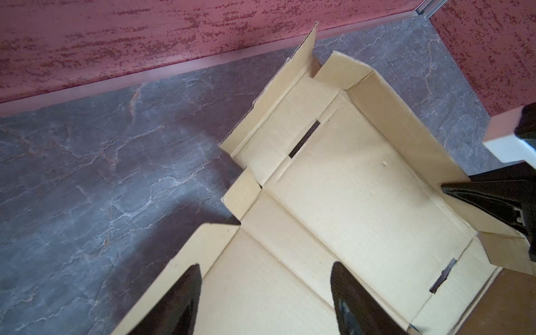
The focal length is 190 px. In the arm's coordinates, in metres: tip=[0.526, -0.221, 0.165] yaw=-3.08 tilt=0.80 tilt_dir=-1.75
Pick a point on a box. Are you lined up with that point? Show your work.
Box: pixel (335, 193)
Going straight down, the gripper lands at: (235, 249)
Gap right in the picture ≈ 0.128 m
Gap up in the picture ≈ 0.062 m
Picture right, in the arm's axes = (cos(yaw), sin(yaw)) = (cos(-3.08), sin(-3.08)) = (-0.998, -0.062)
Picture up, in the arm's axes = (-sin(yaw), cos(yaw)) = (0.062, -0.998)
Move = gap right · picture right + gap up · picture up = 0.128 · (-0.998, -0.062) + 0.062 · (0.062, -0.998) = (-0.124, -0.070) m
Target = tip + move = (0.526, -0.221) + (-0.124, -0.070) = (0.402, -0.291) m
Length of the move = √((-0.124)² + (-0.070)²) = 0.142 m
Lined up (within 0.02 m)? 0.142 ≥ 0.02, so no
